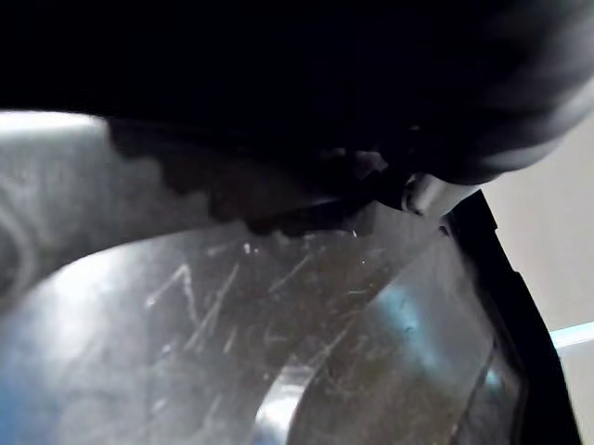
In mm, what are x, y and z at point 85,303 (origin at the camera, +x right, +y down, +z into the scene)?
(-46, 13, 60)

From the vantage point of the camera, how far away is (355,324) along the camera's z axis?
0.110 meters

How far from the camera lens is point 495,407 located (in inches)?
6.91

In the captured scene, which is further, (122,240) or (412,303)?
(412,303)

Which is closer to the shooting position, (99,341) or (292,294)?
(99,341)

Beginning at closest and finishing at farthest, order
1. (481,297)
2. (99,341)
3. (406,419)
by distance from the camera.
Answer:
(99,341) → (406,419) → (481,297)

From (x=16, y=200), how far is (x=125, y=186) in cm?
2.0

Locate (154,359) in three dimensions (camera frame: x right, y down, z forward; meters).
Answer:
(-0.034, 0.026, 0.064)

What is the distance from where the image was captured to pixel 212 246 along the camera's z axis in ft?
0.251

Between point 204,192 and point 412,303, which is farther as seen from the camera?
point 412,303

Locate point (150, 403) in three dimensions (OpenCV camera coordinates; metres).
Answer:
(-0.034, 0.035, 0.062)

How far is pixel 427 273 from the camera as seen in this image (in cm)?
15.4

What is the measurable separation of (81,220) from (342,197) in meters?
0.082

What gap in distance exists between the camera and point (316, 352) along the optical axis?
9.2 cm

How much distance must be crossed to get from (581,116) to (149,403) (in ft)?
0.351

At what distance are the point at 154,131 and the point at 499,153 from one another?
3.23 inches

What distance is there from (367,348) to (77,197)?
10.2cm

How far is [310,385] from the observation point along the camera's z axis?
8.6 cm

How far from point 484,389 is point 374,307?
116 mm

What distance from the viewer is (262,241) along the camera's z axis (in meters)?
0.087

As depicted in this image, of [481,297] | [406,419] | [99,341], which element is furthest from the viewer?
[481,297]

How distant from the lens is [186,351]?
6.7 centimetres

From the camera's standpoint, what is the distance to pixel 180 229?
71 millimetres
